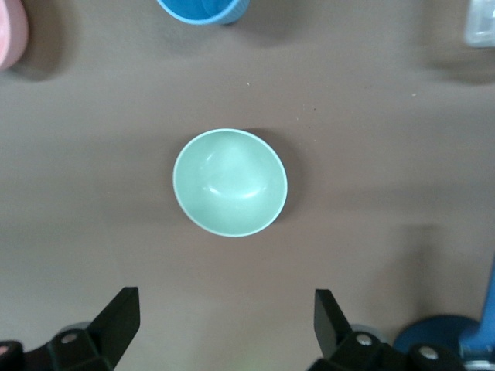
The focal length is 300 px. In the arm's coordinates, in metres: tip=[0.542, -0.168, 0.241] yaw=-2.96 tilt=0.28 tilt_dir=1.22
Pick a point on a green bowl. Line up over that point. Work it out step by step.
Green bowl: at (229, 175)
Spot straight below the gripper: (264, 169)
Error right in the picture ≈ -0.049 m
Error up in the picture ≈ -0.011 m
Picture right, in the arm's axes = (cos(yaw), sin(yaw)) = (cos(-2.96), sin(-2.96)) = (-0.984, -0.181)
Picture up, in the arm's axes = (-sin(yaw), cos(yaw)) = (0.181, -0.984)
Move = error right * picture right + error up * picture up = -0.049 * (-0.984, -0.181) + (-0.011) * (0.181, -0.984) = (0.046, 0.020) m
New position = tip + move = (0.542, -0.168) + (0.046, 0.020) = (0.588, -0.148) m
Distance to move = sqrt(0.046^2 + 0.020^2) = 0.050 m
Already lined up (within 0.02 m)? 0.050 >= 0.02, so no
